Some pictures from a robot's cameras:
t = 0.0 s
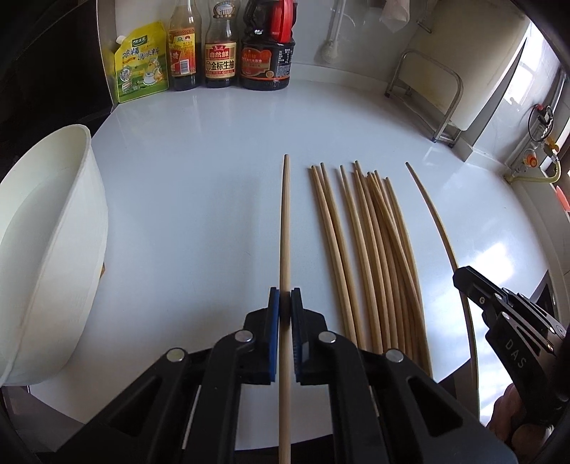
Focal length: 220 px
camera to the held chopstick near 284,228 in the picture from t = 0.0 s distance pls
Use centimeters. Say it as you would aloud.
Fifteen centimetres.
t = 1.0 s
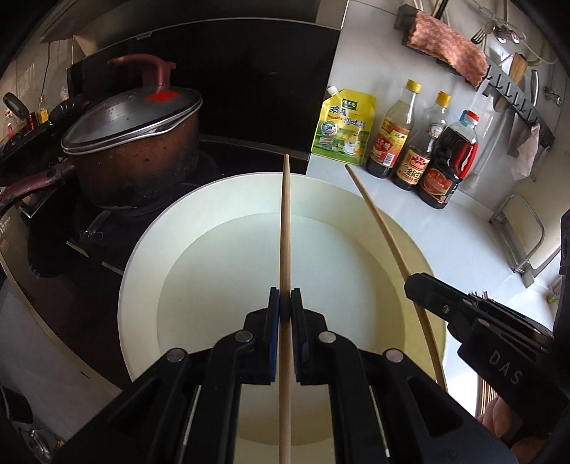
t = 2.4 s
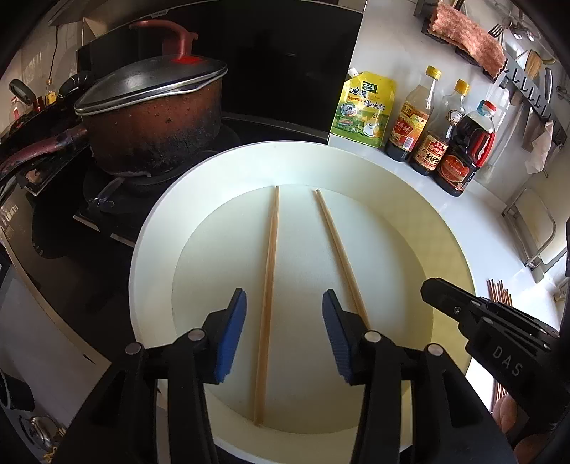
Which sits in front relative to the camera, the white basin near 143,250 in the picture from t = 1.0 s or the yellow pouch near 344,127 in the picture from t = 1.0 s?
The white basin.
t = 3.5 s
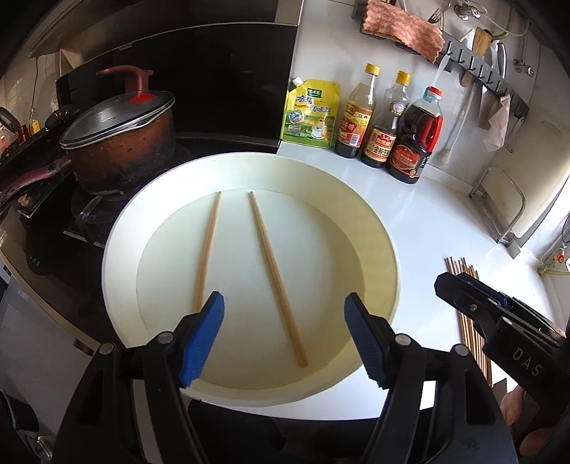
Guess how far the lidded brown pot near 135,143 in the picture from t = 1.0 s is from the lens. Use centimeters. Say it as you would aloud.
Sixteen centimetres.
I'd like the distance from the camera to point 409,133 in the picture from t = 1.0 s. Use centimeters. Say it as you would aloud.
Thirty-nine centimetres.
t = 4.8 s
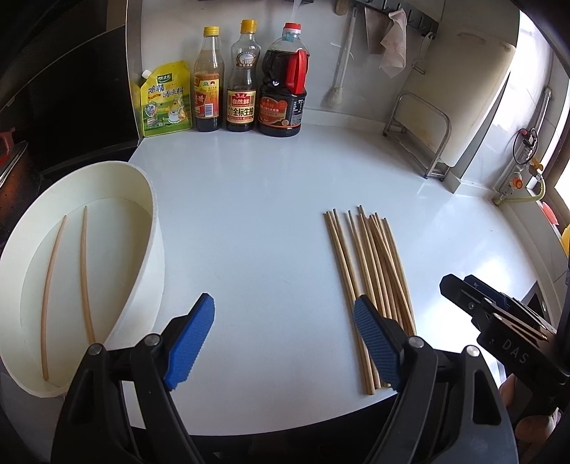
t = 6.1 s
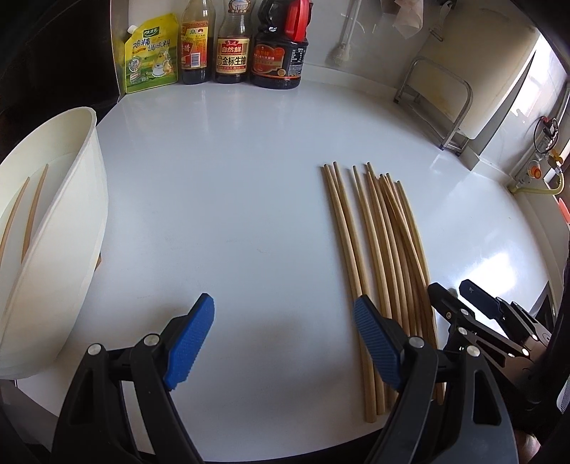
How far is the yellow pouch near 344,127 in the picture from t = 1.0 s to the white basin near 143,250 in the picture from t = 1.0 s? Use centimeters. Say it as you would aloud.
Forty-six centimetres.
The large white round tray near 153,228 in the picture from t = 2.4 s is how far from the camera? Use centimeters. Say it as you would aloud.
Fourteen centimetres.
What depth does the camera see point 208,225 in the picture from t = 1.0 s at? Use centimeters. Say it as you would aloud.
Twenty-four centimetres.
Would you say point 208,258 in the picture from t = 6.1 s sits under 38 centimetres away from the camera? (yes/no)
Yes.
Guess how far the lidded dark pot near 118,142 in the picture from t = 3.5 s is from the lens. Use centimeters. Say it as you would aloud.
Nineteen centimetres.
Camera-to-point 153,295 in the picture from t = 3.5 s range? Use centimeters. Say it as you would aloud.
Nineteen centimetres.
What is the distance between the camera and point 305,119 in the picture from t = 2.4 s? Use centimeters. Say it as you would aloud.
Forty-two centimetres.
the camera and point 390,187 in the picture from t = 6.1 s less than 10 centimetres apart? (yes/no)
No.
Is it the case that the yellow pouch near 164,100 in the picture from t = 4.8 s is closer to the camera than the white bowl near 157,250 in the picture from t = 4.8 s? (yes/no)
No.
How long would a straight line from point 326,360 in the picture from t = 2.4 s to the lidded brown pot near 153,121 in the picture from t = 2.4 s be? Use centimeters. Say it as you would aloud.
Twenty-five centimetres.
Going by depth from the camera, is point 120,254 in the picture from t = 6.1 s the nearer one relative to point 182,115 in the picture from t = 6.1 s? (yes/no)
Yes.
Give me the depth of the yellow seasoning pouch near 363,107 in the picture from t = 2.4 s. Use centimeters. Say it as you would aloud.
Forty centimetres.
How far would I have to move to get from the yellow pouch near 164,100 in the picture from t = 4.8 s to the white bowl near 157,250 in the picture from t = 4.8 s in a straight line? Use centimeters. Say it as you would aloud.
Forty-two centimetres.
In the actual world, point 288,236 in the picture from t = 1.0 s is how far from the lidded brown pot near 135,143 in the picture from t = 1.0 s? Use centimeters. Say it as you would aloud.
Seventeen centimetres.
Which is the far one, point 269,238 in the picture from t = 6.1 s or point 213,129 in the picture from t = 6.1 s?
Point 213,129 in the picture from t = 6.1 s.
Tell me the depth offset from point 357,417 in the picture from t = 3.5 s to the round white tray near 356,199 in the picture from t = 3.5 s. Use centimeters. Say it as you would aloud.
Ten centimetres.
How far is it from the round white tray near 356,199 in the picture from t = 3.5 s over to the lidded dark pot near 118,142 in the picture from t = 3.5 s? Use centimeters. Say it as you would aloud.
Thirty-one centimetres.
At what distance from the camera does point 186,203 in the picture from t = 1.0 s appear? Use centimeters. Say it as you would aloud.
Twenty centimetres.
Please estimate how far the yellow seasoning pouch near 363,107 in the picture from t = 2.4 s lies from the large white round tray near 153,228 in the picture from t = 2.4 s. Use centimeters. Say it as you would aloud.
Forty-eight centimetres.
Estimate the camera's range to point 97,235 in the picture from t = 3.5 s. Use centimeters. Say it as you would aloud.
Twenty-three centimetres.
